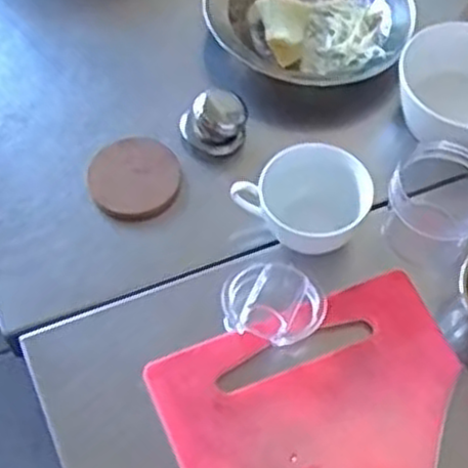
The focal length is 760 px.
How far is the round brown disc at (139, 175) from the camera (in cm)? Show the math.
Endpoints: (85, 180), (182, 180)
Actual span: about 9.0 cm
Span in the image = 182 - 85 = 97 px
Depth = focal length * actual span / span in the image = 760 * 9.0 / 97 = 70.5 cm
